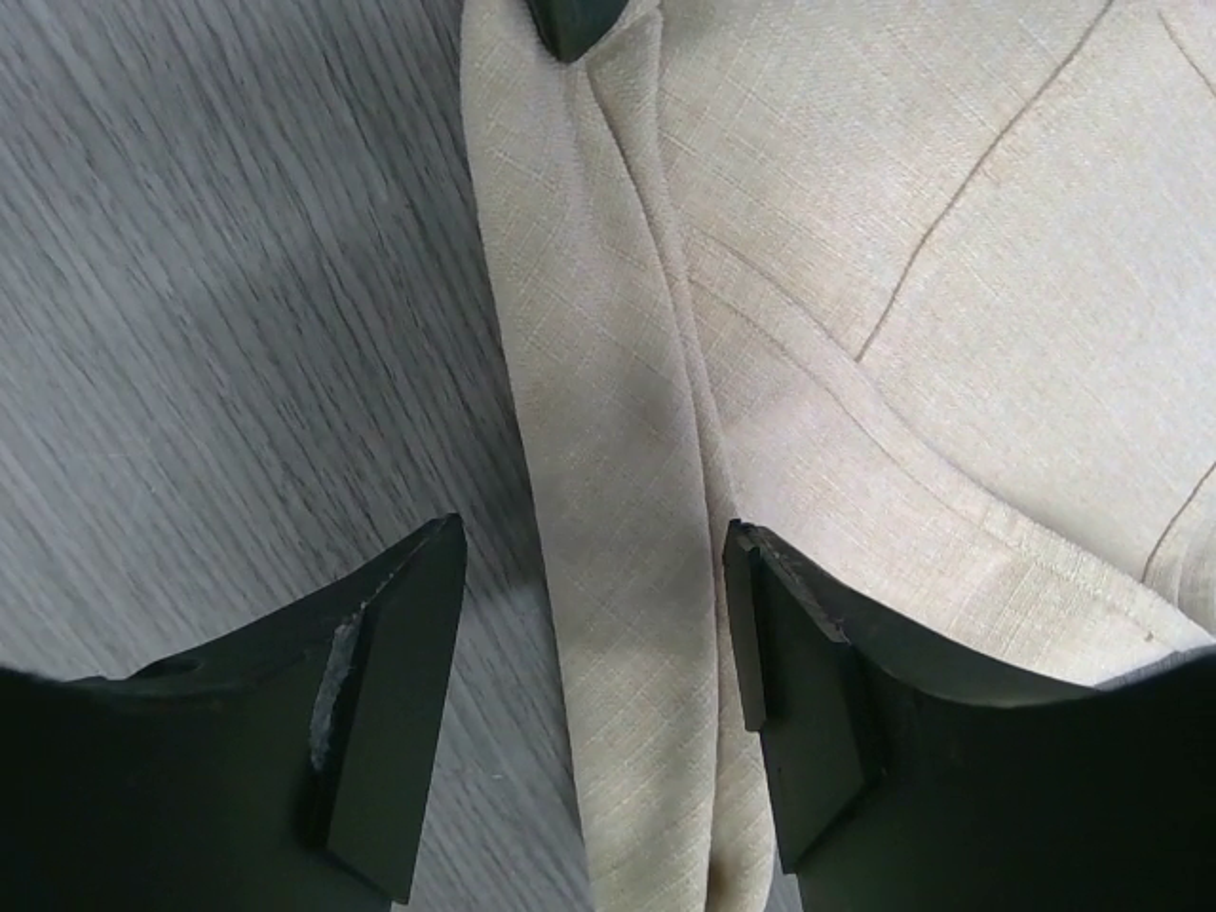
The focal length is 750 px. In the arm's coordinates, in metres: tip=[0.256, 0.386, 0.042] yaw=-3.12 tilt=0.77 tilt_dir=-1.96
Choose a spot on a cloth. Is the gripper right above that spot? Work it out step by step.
Cloth: pixel (850, 274)
Going straight down, the gripper lands at: (586, 536)
Offset right in the picture ≈ 0.070 m
Offset up in the picture ≈ 0.055 m
Picture right, in the arm's axes = (cos(yaw), sin(yaw)) = (cos(-3.12), sin(-3.12)) = (-1.000, -0.022)
Picture up, in the arm's axes = (-sin(yaw), cos(yaw)) = (0.022, -1.000)
Move = offset right × picture right + offset up × picture up = 0.070 × (-1.000, -0.022) + 0.055 × (0.022, -1.000) = (-0.069, -0.057) m
Goal = tip + move = (0.256, 0.386) + (-0.069, -0.057) = (0.187, 0.329) m
Distance to move = √((-0.069)² + (-0.057)²) = 0.089 m
Lined up (within 0.02 m)? 0.089 ≥ 0.02, so no
